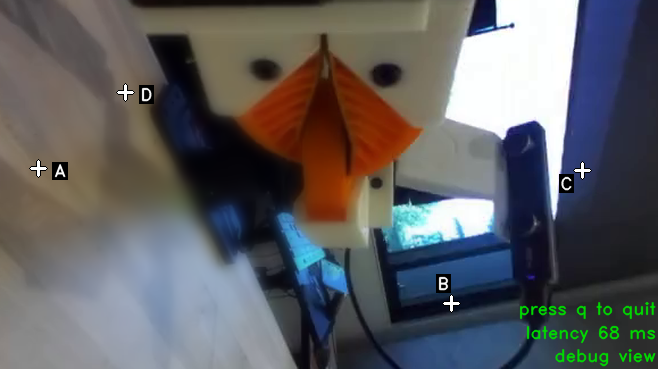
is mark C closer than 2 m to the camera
No
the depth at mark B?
The camera is 3.39 m from mark B.
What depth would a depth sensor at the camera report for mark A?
It's roughly 0.23 m from the lens.
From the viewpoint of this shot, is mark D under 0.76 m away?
Yes
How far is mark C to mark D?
I'd say 3.15 m.
